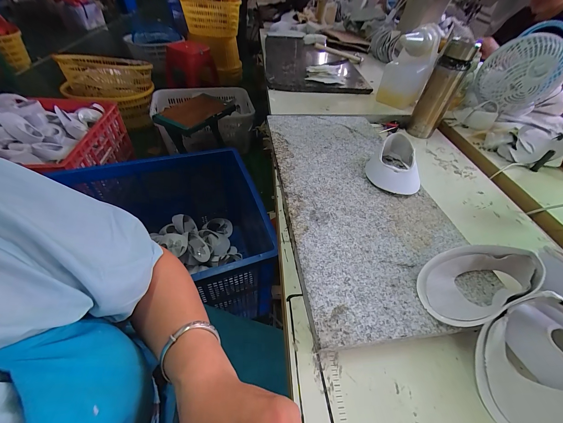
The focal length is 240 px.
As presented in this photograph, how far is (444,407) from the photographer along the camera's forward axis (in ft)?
0.890

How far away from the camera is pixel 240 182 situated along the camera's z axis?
1.173 metres

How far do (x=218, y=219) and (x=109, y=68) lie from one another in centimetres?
120.5

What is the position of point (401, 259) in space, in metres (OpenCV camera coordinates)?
(0.188, 0.076, 0.374)

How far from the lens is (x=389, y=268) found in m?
0.361

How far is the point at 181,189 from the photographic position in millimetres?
1092

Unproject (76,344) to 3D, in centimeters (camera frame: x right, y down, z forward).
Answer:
(-15.6, 10.1, 18.1)

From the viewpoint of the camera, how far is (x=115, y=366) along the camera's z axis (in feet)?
0.649

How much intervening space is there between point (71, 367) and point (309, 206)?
358mm

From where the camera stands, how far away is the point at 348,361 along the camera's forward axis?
29.3 centimetres

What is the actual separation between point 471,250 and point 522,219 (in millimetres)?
274

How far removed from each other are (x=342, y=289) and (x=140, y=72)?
75.78 inches

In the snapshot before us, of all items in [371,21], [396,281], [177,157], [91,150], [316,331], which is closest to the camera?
[316,331]

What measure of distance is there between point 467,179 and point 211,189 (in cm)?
100.7

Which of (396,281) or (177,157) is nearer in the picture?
(396,281)

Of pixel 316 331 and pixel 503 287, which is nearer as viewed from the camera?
pixel 316 331

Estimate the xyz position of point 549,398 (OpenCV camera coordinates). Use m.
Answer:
(0.295, 0.205, 0.262)

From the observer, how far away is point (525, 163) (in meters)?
0.589

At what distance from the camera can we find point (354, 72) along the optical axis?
35.19 inches

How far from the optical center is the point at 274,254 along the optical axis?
677 millimetres

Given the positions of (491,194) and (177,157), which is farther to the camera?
(177,157)

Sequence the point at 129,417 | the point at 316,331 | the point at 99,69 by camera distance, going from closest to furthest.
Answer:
the point at 129,417
the point at 316,331
the point at 99,69

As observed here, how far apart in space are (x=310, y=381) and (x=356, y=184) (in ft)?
1.158
